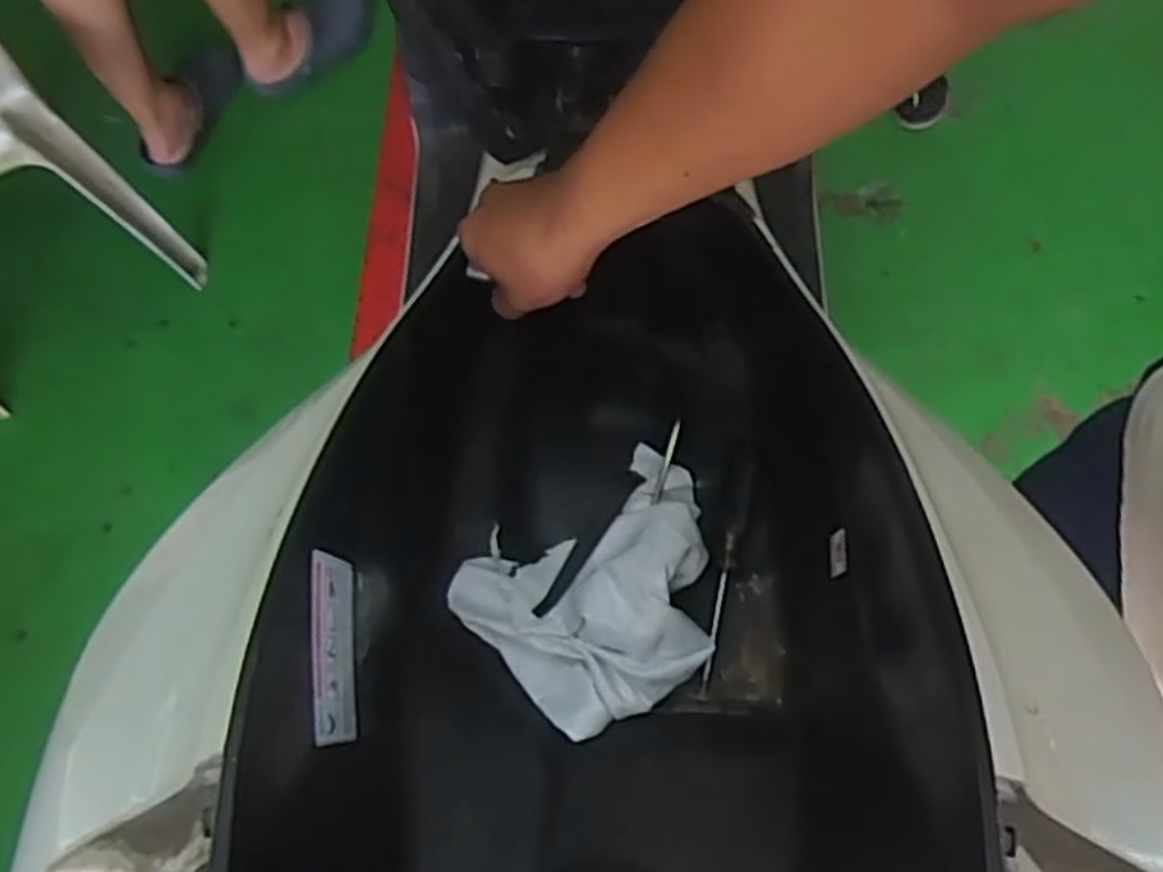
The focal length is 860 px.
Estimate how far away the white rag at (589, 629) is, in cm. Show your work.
Edge pixels: (453, 613), (691, 474)
Actual span parallel to the image plane ~ 19.0 cm
Span in pixels = sqrt((691 - 453)**2 + (613 - 474)**2) = 276 px
Distance = focal length * actual span / span in pixels = 860 * 19.0 / 276 = 59.2 cm
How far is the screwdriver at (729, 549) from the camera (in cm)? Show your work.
Edge pixels: (745, 444), (704, 692)
Actual span parallel to the image plane ~ 18.2 cm
Span in pixels = sqrt((745 - 704)**2 + (692 - 444)**2) = 251 px
Distance = focal length * actual span / span in pixels = 860 * 18.2 / 251 = 62.4 cm
